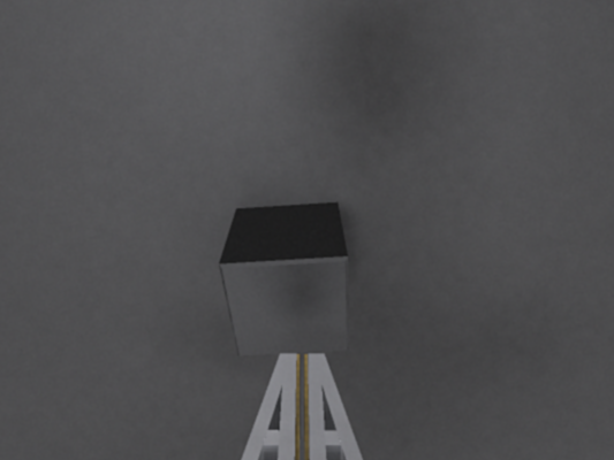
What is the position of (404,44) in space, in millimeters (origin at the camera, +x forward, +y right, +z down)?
(104, 26, -49)

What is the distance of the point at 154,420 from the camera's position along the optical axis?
0.181m

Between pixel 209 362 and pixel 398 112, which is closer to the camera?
pixel 398 112

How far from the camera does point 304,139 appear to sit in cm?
11.7

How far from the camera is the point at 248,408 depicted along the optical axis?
0.584ft

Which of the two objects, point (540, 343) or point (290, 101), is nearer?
point (290, 101)

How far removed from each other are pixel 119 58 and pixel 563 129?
0.127 metres

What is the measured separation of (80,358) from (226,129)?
4.57 inches

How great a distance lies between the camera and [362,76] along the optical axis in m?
0.108

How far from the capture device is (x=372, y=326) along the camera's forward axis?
0.154 m

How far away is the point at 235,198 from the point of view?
12.6 centimetres

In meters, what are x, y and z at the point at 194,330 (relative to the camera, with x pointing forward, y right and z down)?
(0.154, -0.044, 0.039)

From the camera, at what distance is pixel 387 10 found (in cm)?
10.0

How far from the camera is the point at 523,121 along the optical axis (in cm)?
11.5

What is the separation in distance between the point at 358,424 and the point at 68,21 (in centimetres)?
18.7

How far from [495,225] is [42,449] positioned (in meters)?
0.226

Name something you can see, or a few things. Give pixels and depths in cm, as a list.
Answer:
- cube (287, 280): 10.2 cm
